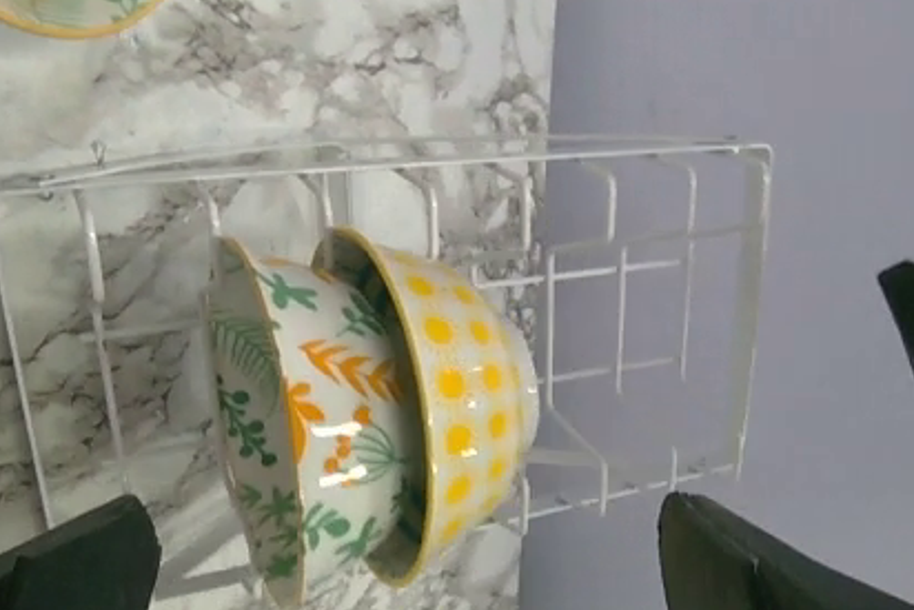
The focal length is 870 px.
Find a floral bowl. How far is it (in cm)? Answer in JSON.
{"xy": [318, 415], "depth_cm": 23.2}
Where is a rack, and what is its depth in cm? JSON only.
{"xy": [620, 227], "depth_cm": 73.5}
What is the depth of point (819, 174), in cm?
66.0
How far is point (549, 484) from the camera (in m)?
0.80
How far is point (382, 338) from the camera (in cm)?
25.8
